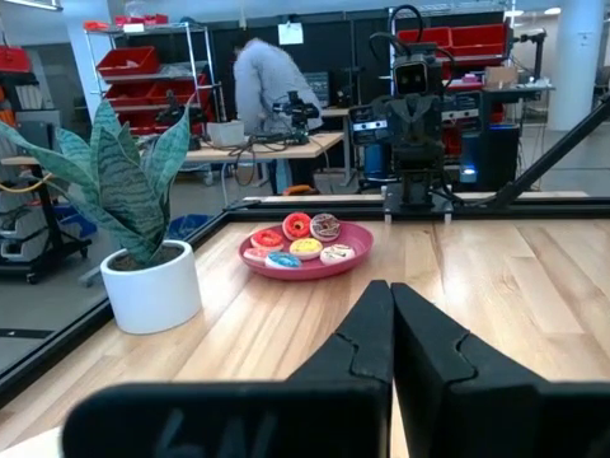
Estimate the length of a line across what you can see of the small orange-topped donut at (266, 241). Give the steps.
Actual span: about 4.8 cm
Edges: (250, 240), (282, 240)
Span in pixels = 282 - 250 = 32 px
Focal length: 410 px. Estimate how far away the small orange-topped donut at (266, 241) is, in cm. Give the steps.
Distance = focal length * actual span / span in pixels = 410 * 4.8 / 32 = 61.5 cm
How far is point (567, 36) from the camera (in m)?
3.809
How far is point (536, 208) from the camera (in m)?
0.732
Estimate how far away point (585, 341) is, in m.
0.396
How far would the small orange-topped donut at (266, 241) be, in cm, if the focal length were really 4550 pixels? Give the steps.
Distance = focal length * actual span / span in pixels = 4550 * 4.8 / 32 = 682.5 cm
